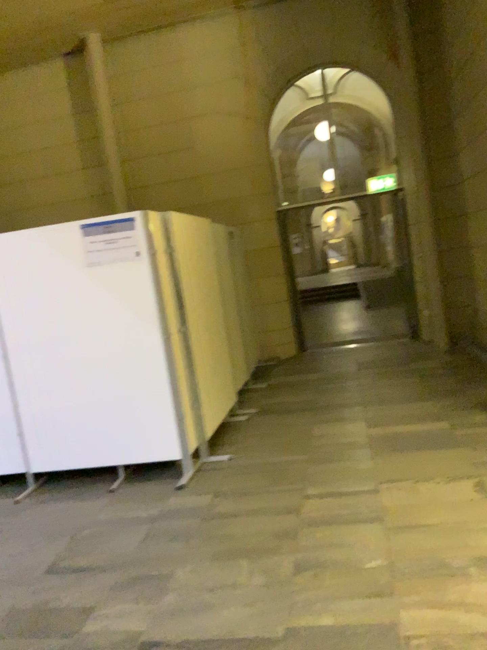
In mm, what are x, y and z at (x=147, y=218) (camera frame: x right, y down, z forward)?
(-681, -711, 3877)

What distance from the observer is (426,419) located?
4309 mm

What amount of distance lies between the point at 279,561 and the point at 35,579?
128 cm

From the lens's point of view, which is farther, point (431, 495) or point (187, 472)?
point (187, 472)

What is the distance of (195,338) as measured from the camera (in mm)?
4352

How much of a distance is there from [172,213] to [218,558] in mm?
2653

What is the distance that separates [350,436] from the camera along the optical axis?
4.18m

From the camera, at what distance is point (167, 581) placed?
2.63 m

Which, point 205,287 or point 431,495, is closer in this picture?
point 431,495

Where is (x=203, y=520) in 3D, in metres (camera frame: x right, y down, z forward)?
(-0.23, 1.19, 3.19)

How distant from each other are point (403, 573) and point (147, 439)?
6.99 feet

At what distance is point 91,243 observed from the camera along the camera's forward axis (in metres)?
3.82

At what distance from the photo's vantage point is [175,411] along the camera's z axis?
3.93 m

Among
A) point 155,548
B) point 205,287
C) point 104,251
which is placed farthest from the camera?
point 205,287

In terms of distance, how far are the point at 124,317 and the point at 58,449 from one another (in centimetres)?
116

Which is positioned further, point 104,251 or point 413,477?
point 104,251

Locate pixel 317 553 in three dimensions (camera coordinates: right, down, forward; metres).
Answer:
(0.37, 1.15, 2.65)

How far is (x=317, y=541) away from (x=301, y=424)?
193 centimetres

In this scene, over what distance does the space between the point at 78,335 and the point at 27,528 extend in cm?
132

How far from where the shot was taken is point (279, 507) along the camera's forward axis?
3.19m

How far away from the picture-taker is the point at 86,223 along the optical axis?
12.4 ft

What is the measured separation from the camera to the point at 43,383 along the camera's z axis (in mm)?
4035

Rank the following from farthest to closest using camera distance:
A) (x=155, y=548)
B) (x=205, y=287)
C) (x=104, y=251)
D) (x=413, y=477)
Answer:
1. (x=205, y=287)
2. (x=104, y=251)
3. (x=413, y=477)
4. (x=155, y=548)
